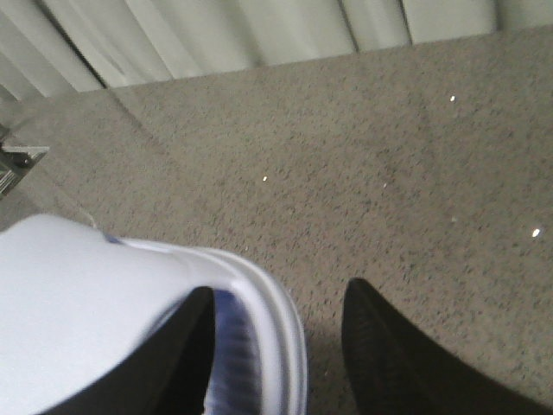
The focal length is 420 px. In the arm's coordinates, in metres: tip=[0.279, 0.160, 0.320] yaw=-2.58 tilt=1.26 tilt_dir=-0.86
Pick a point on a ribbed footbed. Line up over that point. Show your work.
Ribbed footbed: at (234, 363)
Going straight down, the gripper lands at: (310, 348)
Offset right in the picture ≈ -0.022 m
Offset up in the picture ≈ -0.001 m
Picture right, in the arm's axes = (cos(yaw), sin(yaw)) = (cos(-2.58), sin(-2.58)) = (-0.846, -0.533)
Picture up, in the arm's axes = (-sin(yaw), cos(yaw)) = (0.533, -0.846)
Move = offset right × picture right + offset up × picture up = -0.022 × (-0.846, -0.533) + (-0.001) × (0.533, -0.846) = (0.018, 0.013) m
Goal = tip + move = (0.279, 0.160) + (0.018, 0.013) = (0.297, 0.173) m
Distance to move = √(0.018² + 0.013²) = 0.022 m
Lined up before the move (within 0.02 m)? 0.022 ≥ 0.02, so no
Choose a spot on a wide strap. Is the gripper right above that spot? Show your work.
Wide strap: at (77, 302)
Going straight down, the gripper lands at: (310, 348)
Offset right in the picture ≈ -0.072 m
Offset up in the picture ≈ 0.022 m
Picture right, in the arm's axes = (cos(yaw), sin(yaw)) = (cos(-2.58), sin(-2.58)) = (-0.846, -0.533)
Picture up, in the arm's axes = (-sin(yaw), cos(yaw)) = (0.533, -0.846)
Move = offset right × picture right + offset up × picture up = -0.072 × (-0.846, -0.533) + 0.022 × (0.533, -0.846) = (0.073, 0.020) m
Goal = tip + move = (0.279, 0.160) + (0.073, 0.020) = (0.352, 0.180) m
Distance to move = √(0.073² + 0.020²) = 0.076 m
Lined up (within 0.02 m)? 0.076 ≥ 0.02, so no
